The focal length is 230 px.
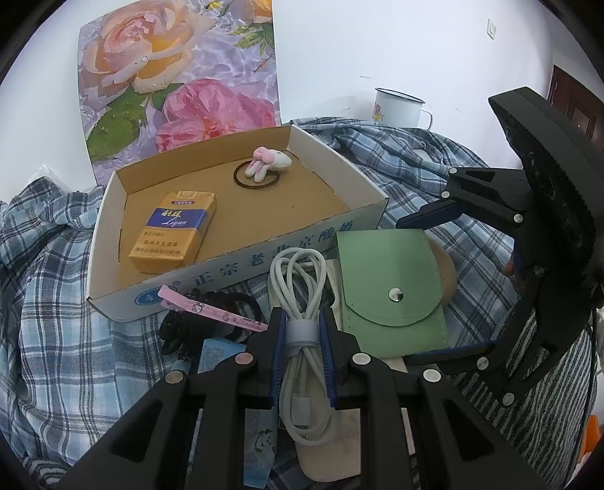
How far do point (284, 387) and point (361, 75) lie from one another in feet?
1.844

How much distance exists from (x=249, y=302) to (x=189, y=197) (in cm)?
12.3

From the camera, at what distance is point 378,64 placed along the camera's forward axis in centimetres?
37.7

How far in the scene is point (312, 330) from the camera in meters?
0.116

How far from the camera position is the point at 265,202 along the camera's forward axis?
0.229m

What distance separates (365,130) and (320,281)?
26.7 cm

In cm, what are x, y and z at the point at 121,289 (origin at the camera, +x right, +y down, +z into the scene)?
(-11.0, 2.2, 10.9)

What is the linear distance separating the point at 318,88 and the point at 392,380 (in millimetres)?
488

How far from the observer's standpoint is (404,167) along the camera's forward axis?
27.7 cm

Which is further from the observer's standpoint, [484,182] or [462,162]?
[462,162]

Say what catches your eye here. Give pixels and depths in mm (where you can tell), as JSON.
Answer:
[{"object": "pink hair clip", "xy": [211, 309], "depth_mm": 125}, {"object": "coiled white cable", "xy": [298, 271]}, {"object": "yellow pack", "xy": [176, 230], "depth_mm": 169}, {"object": "cardboard box", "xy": [264, 260]}, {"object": "enamel mug", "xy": [396, 107], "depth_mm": 351}, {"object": "bunny hair tie", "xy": [270, 164]}]

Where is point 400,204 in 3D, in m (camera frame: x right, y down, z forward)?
(0.115, -0.058, 0.248)

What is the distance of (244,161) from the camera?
0.280 metres

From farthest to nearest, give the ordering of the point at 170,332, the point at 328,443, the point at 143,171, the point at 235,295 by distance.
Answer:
the point at 143,171
the point at 235,295
the point at 170,332
the point at 328,443

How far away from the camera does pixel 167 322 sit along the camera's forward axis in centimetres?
12.5

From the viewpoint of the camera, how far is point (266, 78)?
267mm

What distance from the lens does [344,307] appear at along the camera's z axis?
13.8cm

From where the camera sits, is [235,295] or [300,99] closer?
[235,295]
